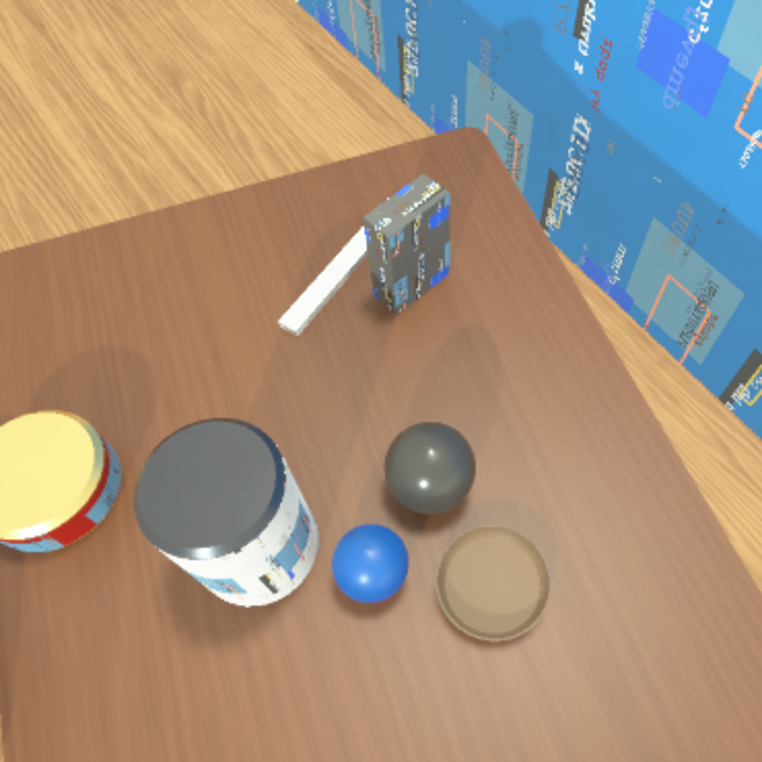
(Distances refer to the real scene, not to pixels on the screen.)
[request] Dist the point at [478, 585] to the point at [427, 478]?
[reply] About 7.6cm.
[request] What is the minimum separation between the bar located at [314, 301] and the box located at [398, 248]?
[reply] About 2.7cm.
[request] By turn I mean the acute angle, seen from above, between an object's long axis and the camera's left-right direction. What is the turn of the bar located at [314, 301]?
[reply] About 55 deg.
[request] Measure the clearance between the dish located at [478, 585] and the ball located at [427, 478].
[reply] About 1.6cm.
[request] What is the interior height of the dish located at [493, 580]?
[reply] About 0.8cm.
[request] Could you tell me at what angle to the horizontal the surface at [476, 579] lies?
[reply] About 0 deg.
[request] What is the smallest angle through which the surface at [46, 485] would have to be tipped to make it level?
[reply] About 0 deg.
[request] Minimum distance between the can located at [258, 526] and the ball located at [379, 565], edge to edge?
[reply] About 1.4cm.
